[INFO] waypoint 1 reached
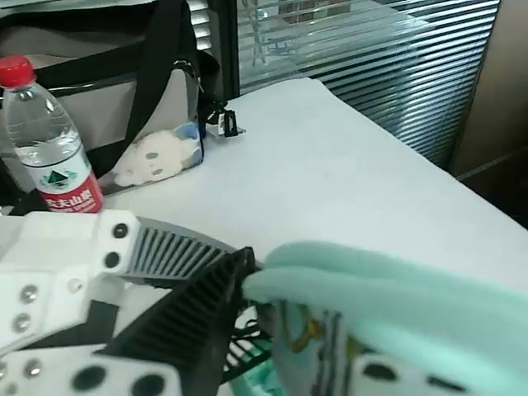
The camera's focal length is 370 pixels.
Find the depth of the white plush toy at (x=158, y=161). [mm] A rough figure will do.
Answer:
About 519 mm.
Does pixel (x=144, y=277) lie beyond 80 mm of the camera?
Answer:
Yes
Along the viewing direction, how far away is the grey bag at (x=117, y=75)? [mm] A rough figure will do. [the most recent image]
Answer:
The camera is 426 mm from the grey bag at (x=117, y=75).
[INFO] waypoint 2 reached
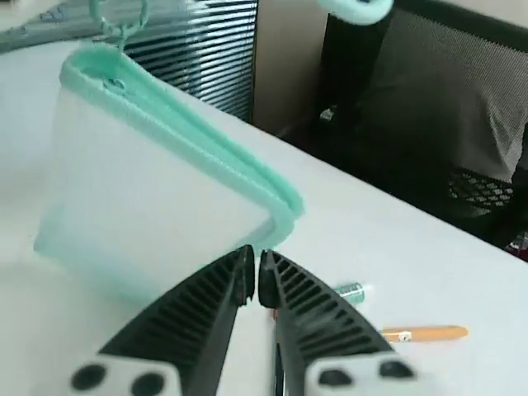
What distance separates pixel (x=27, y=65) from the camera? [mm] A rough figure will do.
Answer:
Maybe 595 mm.
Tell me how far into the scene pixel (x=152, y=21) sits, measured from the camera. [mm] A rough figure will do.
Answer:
Estimated at 866 mm.
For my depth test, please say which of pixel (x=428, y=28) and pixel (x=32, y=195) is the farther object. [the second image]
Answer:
That would be pixel (x=428, y=28).
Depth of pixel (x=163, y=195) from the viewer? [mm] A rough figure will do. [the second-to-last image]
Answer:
533 mm or so.
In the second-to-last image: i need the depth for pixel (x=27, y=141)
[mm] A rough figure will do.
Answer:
Approximately 377 mm.
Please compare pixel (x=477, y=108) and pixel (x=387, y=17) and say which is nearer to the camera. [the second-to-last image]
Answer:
pixel (x=387, y=17)
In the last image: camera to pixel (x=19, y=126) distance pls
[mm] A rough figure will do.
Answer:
Somewhere near 477 mm.
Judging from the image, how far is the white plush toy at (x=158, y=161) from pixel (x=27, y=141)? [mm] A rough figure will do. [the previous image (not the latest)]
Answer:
Estimated: 167 mm.
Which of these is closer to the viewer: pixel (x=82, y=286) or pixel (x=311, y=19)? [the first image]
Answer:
I'd say pixel (x=82, y=286).
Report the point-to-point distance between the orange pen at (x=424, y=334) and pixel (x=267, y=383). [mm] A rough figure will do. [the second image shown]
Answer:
157 mm
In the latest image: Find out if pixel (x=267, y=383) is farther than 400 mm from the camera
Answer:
No
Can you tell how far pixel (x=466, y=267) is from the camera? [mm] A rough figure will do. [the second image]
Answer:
435 mm, roughly.
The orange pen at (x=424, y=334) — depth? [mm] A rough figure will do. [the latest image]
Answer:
Looks like 347 mm.
